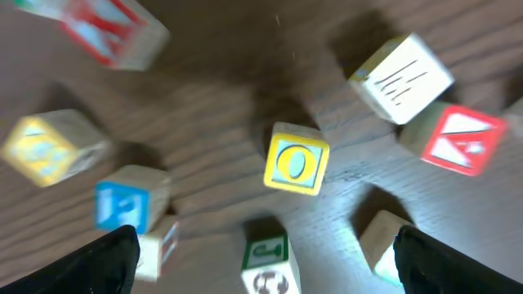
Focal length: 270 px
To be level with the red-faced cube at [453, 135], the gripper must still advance 4.5 cm.
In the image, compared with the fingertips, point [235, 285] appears lower.
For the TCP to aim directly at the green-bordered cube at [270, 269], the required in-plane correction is 0.5 cm to the right and 6.0 cm down.
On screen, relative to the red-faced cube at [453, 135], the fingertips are lower.
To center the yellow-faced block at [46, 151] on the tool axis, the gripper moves 11.9 cm to the left and 0.7 cm up.
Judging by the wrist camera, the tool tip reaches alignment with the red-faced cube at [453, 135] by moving up.
